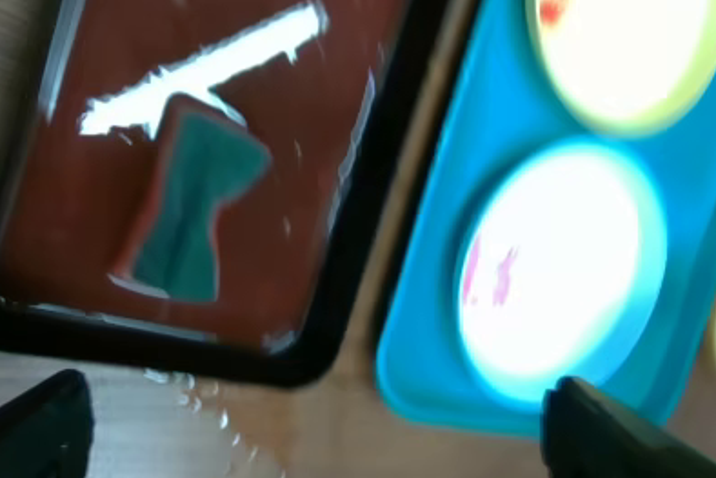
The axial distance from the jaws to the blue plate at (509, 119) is 30.3 centimeters.
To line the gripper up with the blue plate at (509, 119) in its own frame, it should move 12.5 centimeters right and 5.6 centimeters down.
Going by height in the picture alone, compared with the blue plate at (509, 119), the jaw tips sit lower.
